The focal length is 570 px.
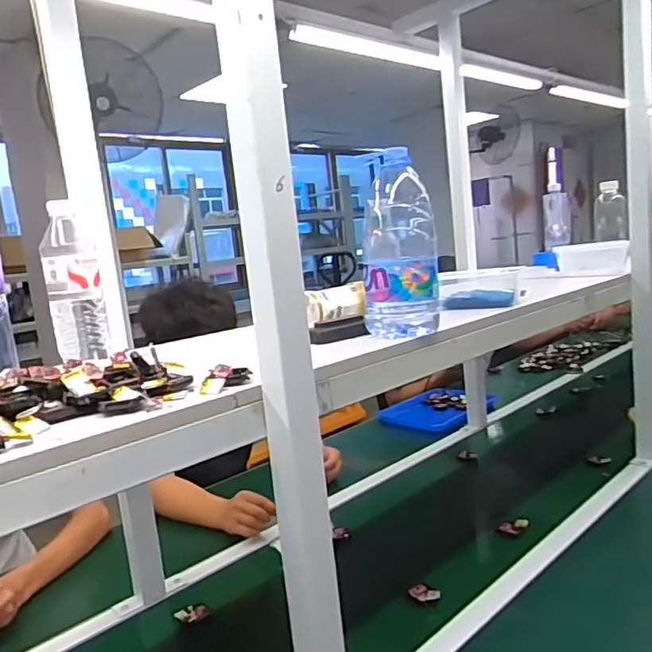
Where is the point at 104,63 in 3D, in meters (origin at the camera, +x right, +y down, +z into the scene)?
(-0.905, -1.074, 2.337)

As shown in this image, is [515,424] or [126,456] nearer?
[126,456]

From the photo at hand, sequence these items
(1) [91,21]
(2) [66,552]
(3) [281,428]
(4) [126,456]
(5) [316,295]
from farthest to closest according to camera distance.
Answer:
(1) [91,21] > (2) [66,552] > (5) [316,295] > (3) [281,428] > (4) [126,456]

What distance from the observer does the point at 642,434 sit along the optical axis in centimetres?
116.8

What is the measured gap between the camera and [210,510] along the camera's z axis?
1087 millimetres

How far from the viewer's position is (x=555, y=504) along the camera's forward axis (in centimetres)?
121.9

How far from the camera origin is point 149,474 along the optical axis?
0.513 m

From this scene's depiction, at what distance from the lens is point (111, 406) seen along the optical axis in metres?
0.509

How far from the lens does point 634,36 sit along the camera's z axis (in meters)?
1.071

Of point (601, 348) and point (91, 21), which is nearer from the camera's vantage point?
point (601, 348)

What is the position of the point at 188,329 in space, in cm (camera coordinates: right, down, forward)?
(-29.9, 0.8, 124.6)

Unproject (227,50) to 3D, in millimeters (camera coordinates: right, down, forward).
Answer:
(-89, -248, 515)

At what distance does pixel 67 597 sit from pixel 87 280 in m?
0.595

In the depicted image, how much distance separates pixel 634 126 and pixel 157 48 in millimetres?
1941

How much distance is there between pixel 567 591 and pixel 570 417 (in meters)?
0.632

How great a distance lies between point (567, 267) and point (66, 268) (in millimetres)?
1000

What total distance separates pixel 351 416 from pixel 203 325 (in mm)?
1733

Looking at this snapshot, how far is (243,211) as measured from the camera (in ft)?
1.808

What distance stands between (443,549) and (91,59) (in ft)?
7.500

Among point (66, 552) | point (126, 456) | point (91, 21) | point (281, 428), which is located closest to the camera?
point (126, 456)

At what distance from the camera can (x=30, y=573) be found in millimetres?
930

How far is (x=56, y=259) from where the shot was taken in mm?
732

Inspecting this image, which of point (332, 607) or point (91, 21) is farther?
point (91, 21)
